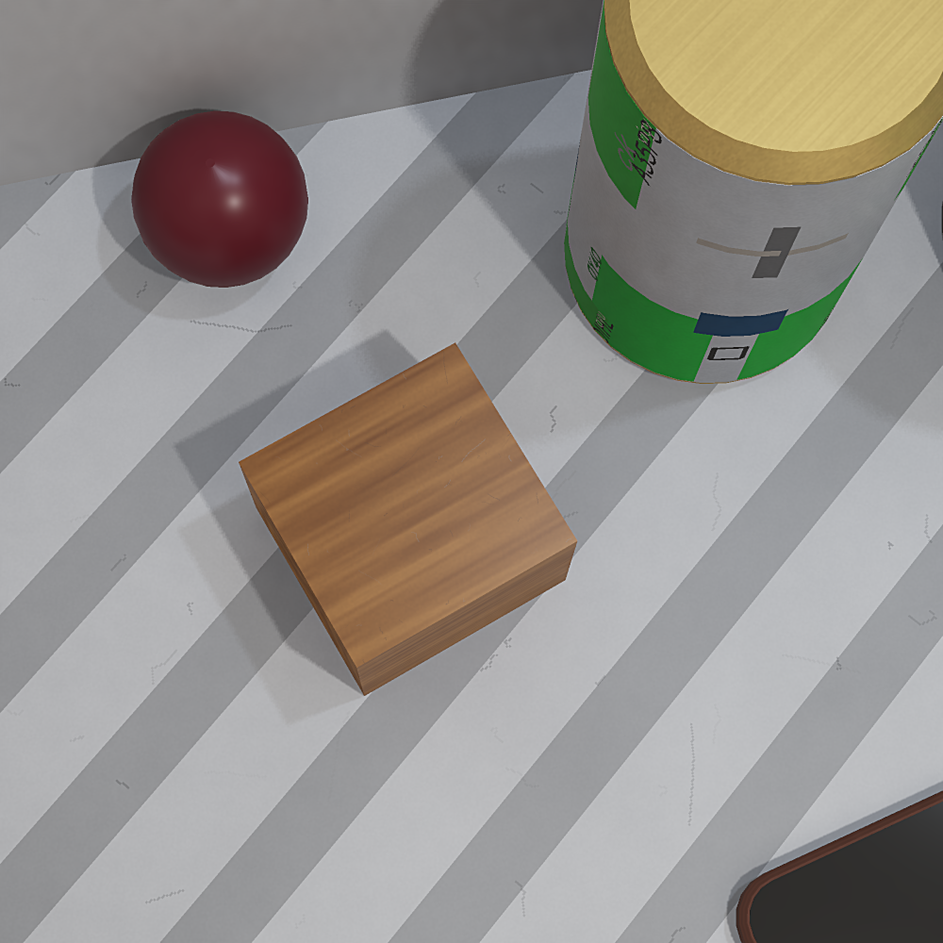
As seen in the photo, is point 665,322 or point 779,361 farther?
point 779,361

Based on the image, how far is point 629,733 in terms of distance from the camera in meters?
0.422

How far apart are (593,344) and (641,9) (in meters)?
0.124

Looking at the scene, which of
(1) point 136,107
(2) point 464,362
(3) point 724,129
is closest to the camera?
(3) point 724,129

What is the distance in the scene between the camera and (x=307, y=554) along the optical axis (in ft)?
1.285

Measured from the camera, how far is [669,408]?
44.2cm

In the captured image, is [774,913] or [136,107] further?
[136,107]

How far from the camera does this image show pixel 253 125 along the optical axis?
42.3cm

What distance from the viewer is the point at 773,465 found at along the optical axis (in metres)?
0.439

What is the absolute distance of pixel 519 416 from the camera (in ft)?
1.448

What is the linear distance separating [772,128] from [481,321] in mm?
131

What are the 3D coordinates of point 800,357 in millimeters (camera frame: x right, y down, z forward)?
(77, -27, 446)

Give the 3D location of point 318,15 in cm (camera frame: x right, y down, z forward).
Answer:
(-3.3, -9.8, 41.0)

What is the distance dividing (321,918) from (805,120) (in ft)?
0.654

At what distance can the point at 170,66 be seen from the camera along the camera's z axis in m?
0.417

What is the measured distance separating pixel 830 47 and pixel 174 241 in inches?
6.15

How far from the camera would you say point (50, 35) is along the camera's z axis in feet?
1.292
